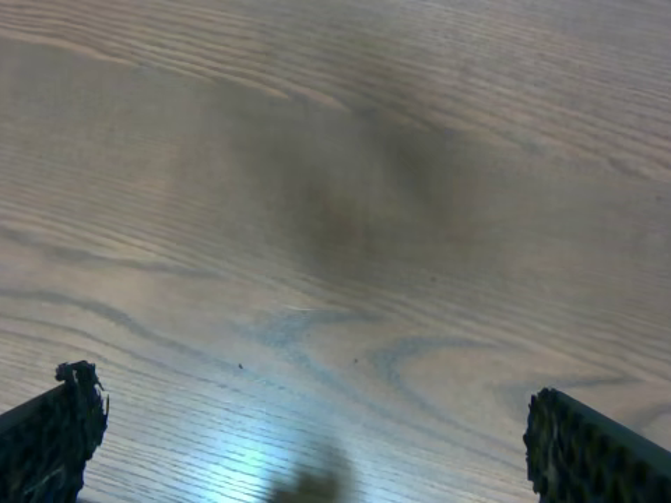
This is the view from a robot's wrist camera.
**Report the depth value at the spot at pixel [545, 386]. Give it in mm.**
approximately 380 mm

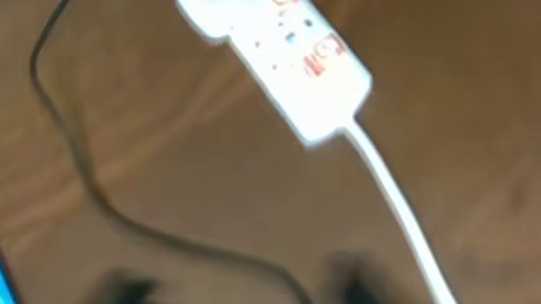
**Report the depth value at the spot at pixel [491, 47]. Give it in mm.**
approximately 451 mm

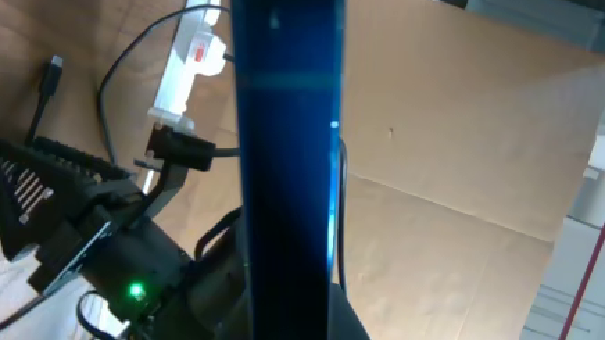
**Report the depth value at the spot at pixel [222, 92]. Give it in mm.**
approximately 928 mm

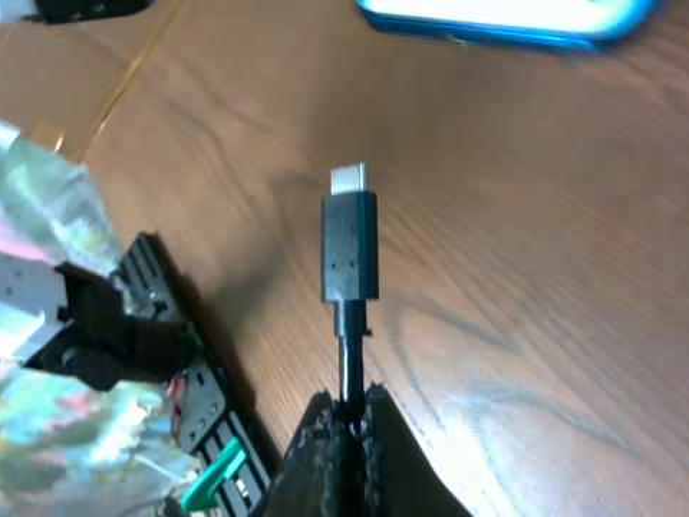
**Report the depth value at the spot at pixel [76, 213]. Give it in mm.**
approximately 907 mm

